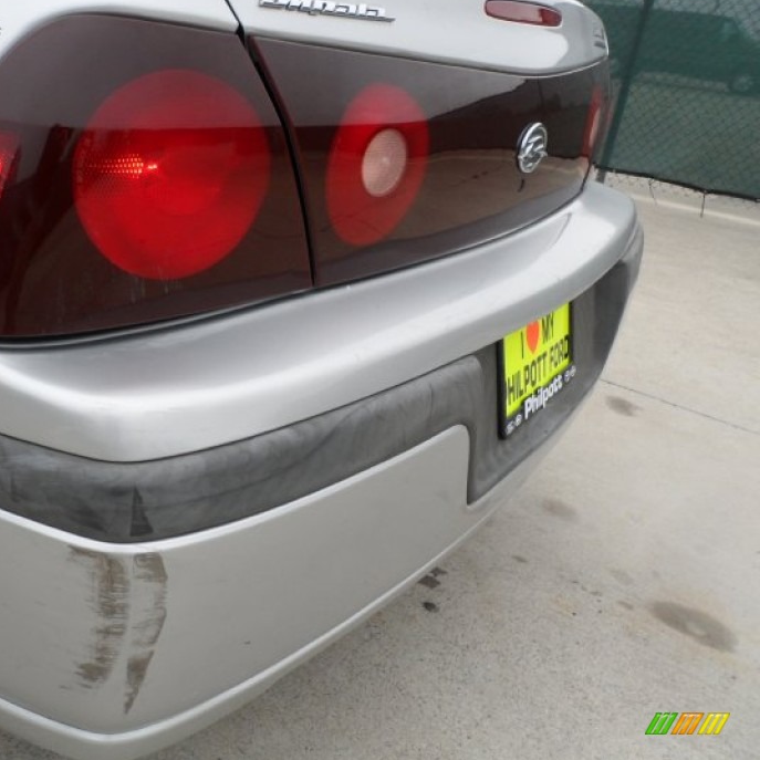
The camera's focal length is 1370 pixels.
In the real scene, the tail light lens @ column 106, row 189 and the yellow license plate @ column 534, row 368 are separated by 75.8 centimetres, point to point.
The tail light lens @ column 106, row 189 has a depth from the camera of 136.9 centimetres.
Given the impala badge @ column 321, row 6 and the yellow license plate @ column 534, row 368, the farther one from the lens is the yellow license plate.
